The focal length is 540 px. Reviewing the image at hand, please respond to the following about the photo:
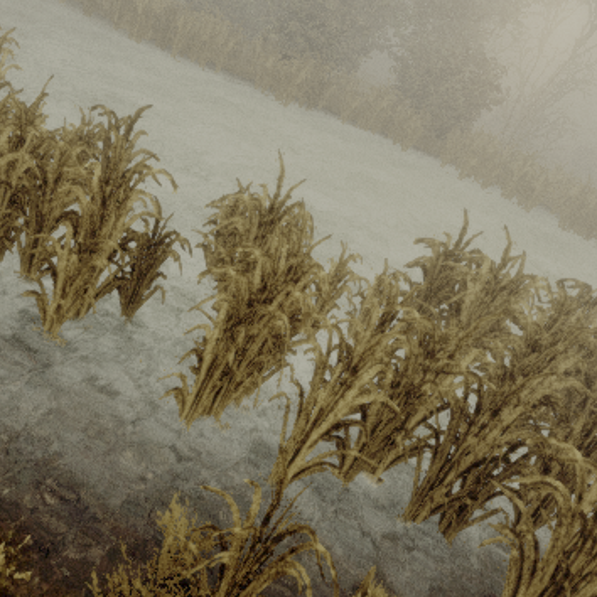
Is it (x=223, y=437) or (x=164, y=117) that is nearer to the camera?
(x=223, y=437)

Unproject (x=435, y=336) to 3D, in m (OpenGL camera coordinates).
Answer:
(1.07, -0.27, -4.51)

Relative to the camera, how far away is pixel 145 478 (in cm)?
404

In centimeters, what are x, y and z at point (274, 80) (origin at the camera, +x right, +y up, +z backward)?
(-90, 804, -1887)

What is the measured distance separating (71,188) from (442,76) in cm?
2176

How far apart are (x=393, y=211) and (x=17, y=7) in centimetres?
1282

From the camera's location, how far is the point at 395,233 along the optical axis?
12058 mm

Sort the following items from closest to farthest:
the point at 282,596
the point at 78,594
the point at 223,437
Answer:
the point at 78,594 < the point at 282,596 < the point at 223,437

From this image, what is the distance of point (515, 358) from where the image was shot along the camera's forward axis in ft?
17.5

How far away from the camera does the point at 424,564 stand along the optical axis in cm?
465

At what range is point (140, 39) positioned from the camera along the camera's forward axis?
57.3 ft

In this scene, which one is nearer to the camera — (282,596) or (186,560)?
(186,560)

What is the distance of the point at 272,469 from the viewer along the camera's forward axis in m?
4.53

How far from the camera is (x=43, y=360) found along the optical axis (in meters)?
4.48

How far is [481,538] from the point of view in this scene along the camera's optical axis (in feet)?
17.2

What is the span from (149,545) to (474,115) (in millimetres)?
25521

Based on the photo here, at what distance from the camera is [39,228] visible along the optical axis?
488 cm

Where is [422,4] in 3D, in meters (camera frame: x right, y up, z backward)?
(5.45, 13.00, -22.81)

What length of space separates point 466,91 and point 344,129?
6122mm

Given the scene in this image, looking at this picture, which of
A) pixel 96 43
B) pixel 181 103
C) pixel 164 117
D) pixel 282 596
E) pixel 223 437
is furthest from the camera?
pixel 96 43

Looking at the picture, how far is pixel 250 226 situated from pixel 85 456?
8.28 feet

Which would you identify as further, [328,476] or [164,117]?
[164,117]

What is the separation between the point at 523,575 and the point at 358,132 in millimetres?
18400
